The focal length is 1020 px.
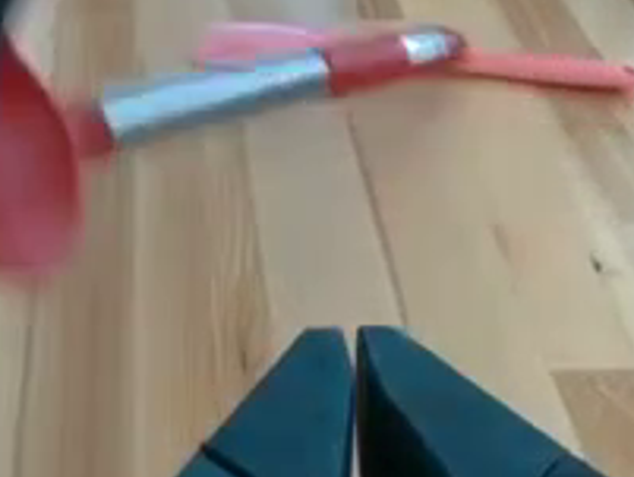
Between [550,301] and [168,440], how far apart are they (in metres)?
0.143

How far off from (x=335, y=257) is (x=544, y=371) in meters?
0.080

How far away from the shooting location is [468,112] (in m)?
0.445

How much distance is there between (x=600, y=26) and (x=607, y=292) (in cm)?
20.3

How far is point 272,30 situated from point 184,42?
44 mm

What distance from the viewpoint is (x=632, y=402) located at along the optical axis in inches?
12.82

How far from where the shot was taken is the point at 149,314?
33.1 cm

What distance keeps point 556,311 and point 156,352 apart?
0.448 feet

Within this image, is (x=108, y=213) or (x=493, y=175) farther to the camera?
(x=493, y=175)

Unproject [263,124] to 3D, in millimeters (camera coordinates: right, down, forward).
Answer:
(-23, -47, 419)

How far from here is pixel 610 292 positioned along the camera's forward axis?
36.5 centimetres

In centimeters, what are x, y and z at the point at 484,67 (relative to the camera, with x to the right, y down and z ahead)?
(7.6, -7.8, 47.1)

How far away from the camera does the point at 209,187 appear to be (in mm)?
384

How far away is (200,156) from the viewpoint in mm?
399

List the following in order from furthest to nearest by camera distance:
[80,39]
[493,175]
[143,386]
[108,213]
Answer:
[80,39], [493,175], [108,213], [143,386]

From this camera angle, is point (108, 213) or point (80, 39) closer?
point (108, 213)

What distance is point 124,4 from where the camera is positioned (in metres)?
0.485

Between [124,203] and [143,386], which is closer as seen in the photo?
[143,386]

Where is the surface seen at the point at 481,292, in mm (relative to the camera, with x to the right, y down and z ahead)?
(56, 18, 358)

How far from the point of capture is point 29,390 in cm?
30.1

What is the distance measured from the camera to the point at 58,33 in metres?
0.457

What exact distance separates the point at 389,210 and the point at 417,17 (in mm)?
155

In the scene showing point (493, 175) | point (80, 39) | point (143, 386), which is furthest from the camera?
point (80, 39)
